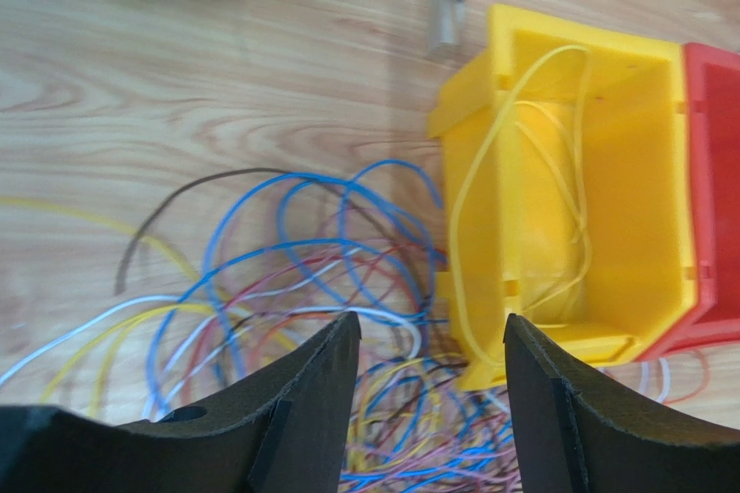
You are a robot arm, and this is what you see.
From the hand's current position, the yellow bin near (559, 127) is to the right.
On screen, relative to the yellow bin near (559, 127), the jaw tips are lower.
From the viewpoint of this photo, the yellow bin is 307 mm away.
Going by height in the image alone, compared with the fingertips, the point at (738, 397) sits lower.
